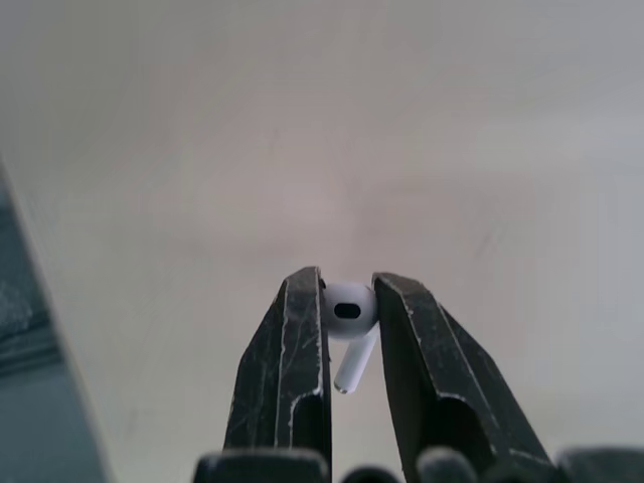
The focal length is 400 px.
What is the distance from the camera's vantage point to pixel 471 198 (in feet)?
0.397

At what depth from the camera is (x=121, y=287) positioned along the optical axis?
0.386 ft

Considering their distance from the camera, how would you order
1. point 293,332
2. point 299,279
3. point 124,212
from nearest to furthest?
point 293,332
point 299,279
point 124,212

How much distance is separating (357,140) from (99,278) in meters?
0.087

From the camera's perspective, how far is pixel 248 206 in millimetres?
116

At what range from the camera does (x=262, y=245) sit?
0.387 ft

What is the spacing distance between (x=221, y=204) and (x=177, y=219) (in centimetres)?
1.4

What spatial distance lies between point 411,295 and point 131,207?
0.275 feet

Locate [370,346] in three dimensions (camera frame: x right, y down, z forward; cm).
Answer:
(1.2, 2.7, 10.3)

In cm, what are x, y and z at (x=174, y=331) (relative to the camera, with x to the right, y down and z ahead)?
(-4.6, 2.7, 12.1)

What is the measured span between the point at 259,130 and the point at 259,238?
0.104ft

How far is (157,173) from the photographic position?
0.113m

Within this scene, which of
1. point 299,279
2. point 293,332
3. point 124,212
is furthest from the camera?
point 124,212

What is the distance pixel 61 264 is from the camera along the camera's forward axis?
115mm

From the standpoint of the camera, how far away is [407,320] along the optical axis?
74 millimetres

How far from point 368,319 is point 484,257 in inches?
2.04

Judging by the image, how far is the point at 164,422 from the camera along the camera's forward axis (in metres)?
0.125

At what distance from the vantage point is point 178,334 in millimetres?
121

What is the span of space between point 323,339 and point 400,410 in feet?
0.067

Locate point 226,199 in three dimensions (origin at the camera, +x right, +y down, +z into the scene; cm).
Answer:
(-2.9, -1.3, 11.6)

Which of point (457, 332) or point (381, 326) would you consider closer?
point (457, 332)

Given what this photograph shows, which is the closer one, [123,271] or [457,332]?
[457,332]
